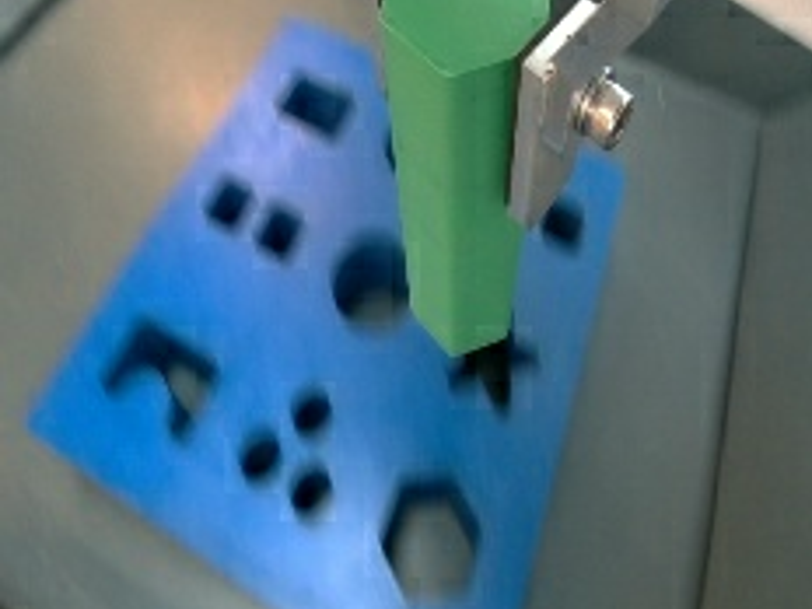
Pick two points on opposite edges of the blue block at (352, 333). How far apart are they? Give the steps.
True span ≈ 22.4 cm
Opposite edges: (162, 213), (555, 462)
Apparent span = √((555 − 162)² + (462 − 213)²) = 465 px
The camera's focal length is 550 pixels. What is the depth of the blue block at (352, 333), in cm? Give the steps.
Distance = focal length × true span / apparent span = 550 × 22.4 / 465 = 26.5 cm
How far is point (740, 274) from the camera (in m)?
0.344
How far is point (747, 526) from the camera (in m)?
0.262
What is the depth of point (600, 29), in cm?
10.7
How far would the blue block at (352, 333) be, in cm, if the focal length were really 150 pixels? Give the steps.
Distance = focal length × true span / apparent span = 150 × 22.4 / 465 = 7.2 cm
